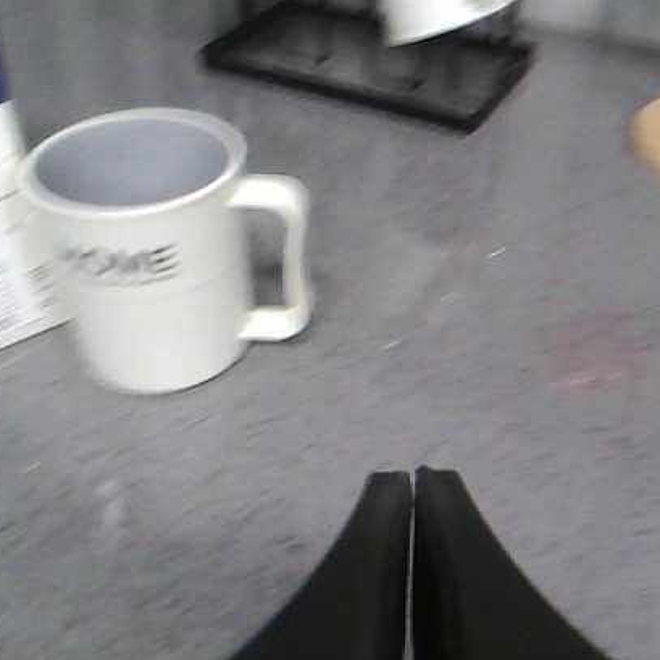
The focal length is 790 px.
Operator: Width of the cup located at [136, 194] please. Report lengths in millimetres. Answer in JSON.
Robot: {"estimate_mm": 103}
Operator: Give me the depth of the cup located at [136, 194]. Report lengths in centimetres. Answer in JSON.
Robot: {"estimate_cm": 37.3}
